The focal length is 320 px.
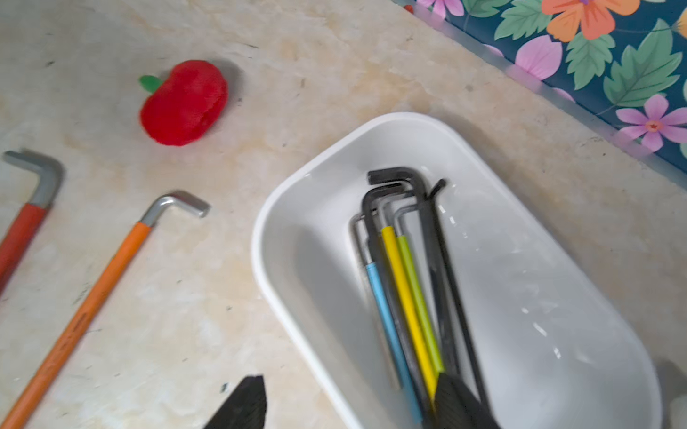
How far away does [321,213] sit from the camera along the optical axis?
266 millimetres

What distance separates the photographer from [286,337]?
9.39 inches

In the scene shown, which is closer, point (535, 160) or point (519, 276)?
point (519, 276)

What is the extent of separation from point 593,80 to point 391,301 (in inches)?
10.79

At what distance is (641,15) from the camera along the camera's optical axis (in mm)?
252

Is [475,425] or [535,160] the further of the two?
[535,160]

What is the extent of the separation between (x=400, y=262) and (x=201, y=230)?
0.532ft

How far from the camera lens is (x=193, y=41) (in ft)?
1.01

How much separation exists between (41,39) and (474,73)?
42.7cm

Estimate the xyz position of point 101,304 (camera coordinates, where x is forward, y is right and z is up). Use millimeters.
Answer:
(234, -183, -63)

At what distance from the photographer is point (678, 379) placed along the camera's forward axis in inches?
10.00

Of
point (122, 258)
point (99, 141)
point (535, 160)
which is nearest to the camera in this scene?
point (122, 258)

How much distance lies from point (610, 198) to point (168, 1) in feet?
1.53

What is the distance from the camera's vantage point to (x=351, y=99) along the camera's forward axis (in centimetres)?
30.4

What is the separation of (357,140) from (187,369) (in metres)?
0.20

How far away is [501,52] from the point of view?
339mm

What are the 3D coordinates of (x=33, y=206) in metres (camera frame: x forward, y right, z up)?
(0.243, -0.244, 0.006)

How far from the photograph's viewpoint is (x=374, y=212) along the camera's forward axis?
0.26 metres

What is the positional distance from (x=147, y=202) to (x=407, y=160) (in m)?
0.22

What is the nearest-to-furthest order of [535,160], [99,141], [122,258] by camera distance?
[122,258] → [99,141] → [535,160]

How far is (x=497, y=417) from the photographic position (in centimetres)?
23.2

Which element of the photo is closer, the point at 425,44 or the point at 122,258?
the point at 122,258

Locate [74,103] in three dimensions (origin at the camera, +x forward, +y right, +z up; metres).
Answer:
(0.280, -0.244, 0.093)
